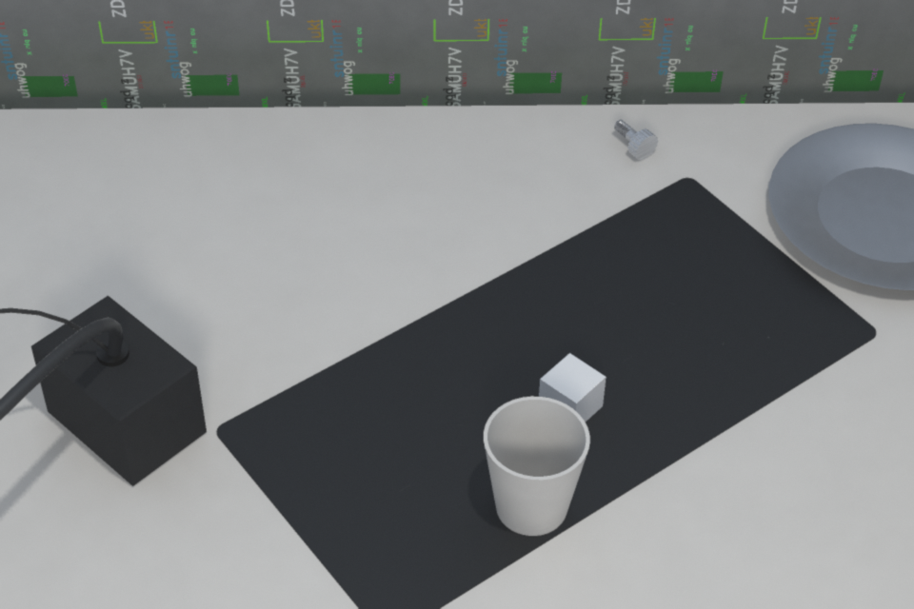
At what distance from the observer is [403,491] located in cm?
139.9

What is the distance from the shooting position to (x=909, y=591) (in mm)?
1340

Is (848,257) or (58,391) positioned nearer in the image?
(58,391)

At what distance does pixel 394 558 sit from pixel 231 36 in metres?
0.657

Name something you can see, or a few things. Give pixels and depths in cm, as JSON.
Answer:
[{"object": "bolt", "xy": [637, 140], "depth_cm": 165.9}]

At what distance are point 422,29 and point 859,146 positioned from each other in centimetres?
45.6

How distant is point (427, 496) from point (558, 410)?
13.4 centimetres

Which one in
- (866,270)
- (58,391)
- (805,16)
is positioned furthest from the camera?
(805,16)

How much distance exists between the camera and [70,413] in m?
1.409

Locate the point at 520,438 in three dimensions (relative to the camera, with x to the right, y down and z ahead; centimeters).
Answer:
(5.1, 10.7, 137.4)

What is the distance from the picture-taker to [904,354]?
150.8 cm

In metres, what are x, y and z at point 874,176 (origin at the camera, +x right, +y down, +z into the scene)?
(0.401, -0.123, 1.656)

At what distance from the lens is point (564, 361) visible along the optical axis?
144.5cm

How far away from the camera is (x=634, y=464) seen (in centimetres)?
142.0

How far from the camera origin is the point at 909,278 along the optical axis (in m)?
1.551

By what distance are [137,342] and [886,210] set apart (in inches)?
28.06

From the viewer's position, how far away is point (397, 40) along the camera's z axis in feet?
5.839

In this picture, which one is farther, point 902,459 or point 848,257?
point 848,257
